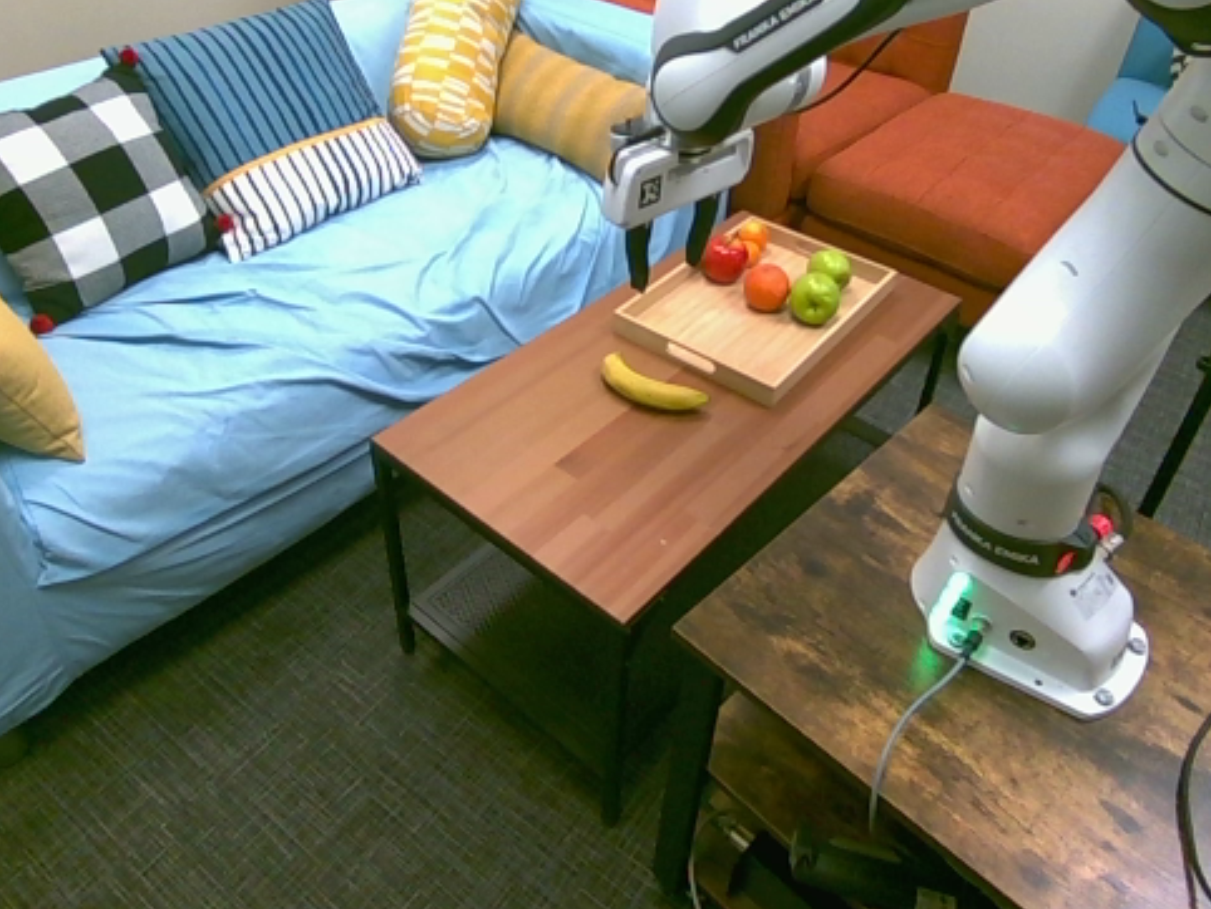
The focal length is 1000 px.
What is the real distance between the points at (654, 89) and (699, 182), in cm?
21.1
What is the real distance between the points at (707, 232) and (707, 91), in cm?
31.3
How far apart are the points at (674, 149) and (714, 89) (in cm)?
18.2
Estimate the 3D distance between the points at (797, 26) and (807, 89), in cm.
14.6
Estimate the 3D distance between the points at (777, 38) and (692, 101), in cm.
9.2
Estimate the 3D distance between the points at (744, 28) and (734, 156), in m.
0.297
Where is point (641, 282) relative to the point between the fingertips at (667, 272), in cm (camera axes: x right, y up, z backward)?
-3.1, -1.3, 3.8
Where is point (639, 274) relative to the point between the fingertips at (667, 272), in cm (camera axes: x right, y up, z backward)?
-3.4, -0.5, 4.2
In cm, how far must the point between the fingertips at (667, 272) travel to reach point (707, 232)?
6.4
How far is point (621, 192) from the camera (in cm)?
99.4
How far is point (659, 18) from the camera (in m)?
0.949
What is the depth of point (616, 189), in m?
0.998
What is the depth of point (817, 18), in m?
0.761
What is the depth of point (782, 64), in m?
0.791
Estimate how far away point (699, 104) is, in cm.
84.3
